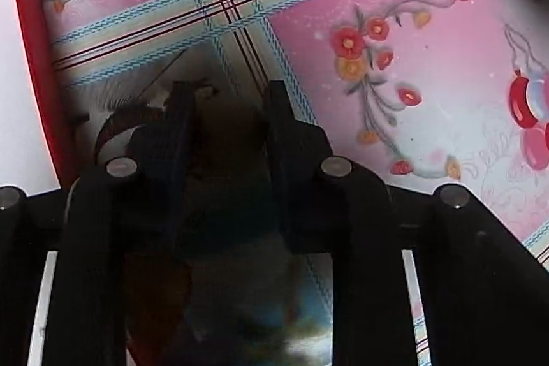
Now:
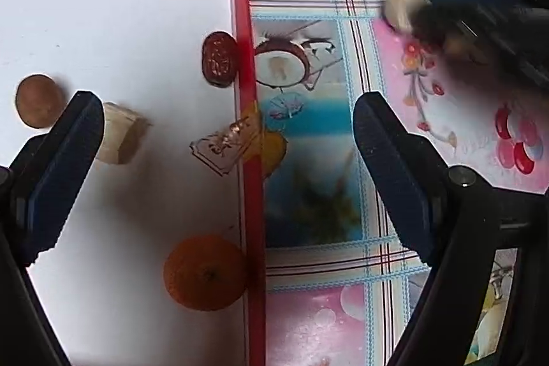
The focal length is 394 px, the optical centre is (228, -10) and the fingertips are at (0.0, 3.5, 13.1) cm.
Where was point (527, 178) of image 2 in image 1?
out of view
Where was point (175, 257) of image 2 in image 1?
out of view
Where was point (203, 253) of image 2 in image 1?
out of view
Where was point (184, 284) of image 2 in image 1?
out of view
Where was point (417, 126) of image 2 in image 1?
[389, 170]
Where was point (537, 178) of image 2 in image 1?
out of view
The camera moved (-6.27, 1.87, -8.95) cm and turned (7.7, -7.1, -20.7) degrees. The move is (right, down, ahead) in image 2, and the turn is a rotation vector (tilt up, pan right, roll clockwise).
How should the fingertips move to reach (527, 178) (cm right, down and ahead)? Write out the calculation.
Same point in image 1: out of view, so can't triangulate
Depth ≈ 16.0 cm
Right of the camera ≈ 17.4 cm
Down from the camera ≈ 10.9 cm
From the fingertips = (right, down, depth) - fingertips = (17.4, 10.9, 16.0) - (0.0, 3.5, 13.1) = (17.4, 7.4, 2.9) cm
Between the fingers? no
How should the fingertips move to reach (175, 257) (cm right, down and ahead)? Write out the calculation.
Same point in image 1: out of view, so can't triangulate
Depth ≈ 12.6 cm
Right of the camera ≈ -2.1 cm
Down from the camera ≈ 10.3 cm
From the fingertips = (right, down, depth) - fingertips = (-2.1, 10.3, 12.6) - (0.0, 3.5, 13.1) = (-2.1, 6.8, -0.5) cm
Between the fingers? no
